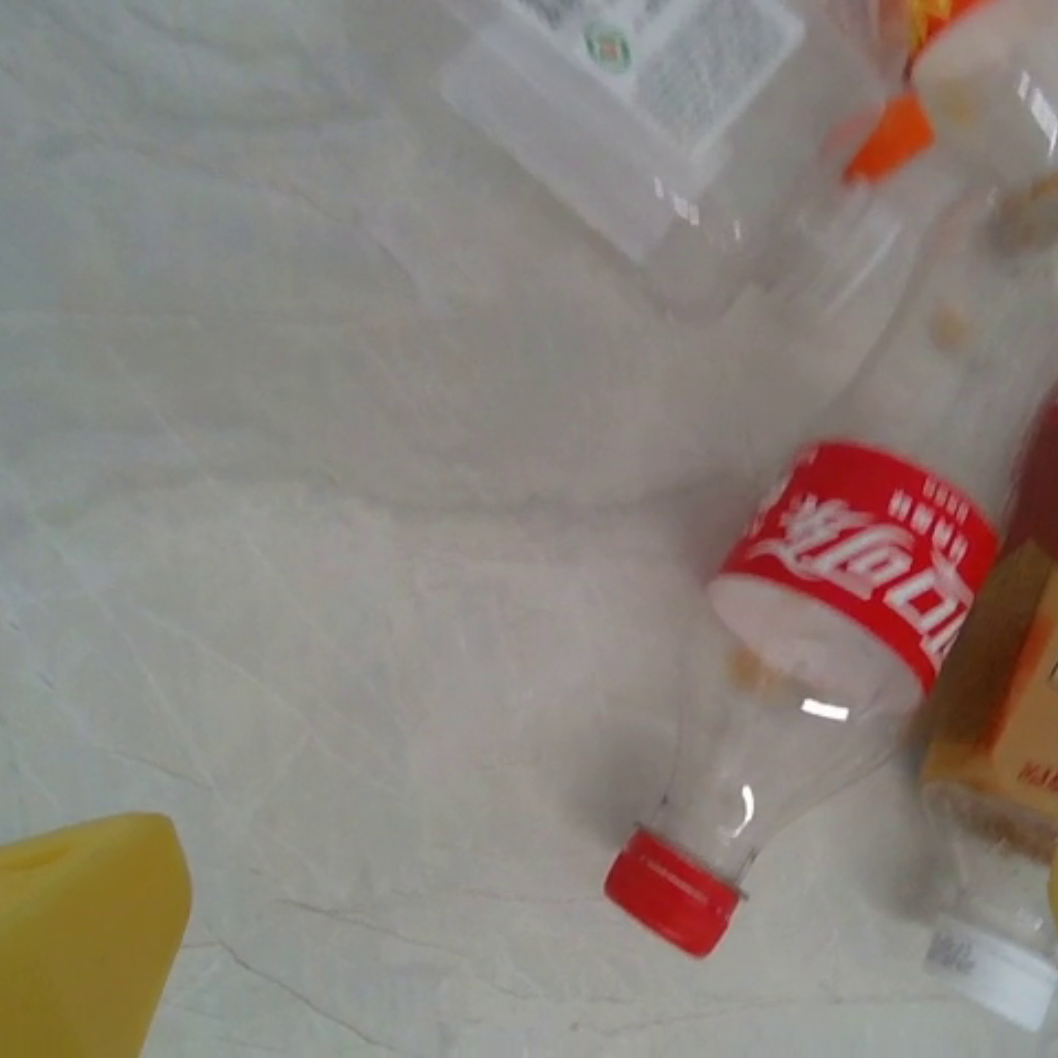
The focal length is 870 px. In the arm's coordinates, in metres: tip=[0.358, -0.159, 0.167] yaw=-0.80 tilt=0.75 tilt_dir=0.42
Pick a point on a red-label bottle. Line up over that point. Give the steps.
Red-label bottle: at (856, 598)
Where the gripper would land: (448, 792)
Error right in the image ~ 0.084 m
Error up in the image ~ 0.045 m
Image right, in the arm's axes = (cos(yaw), sin(yaw)) = (cos(-0.80), sin(-0.80)) = (0.697, -0.717)
Image up, in the arm's axes = (-sin(yaw), cos(yaw)) = (0.717, 0.697)
Move = error right * image right + error up * image up = 0.084 * (0.697, -0.717) + 0.045 * (0.717, 0.697) = (0.091, -0.029) m
Target = tip + move = (0.358, -0.159) + (0.091, -0.029) = (0.449, -0.188) m
Length of the move = sqrt(0.091**2 + (-0.029)**2) = 0.096 m
Lined up before moving (within 0.02 m)? 0.096 >= 0.02, so no
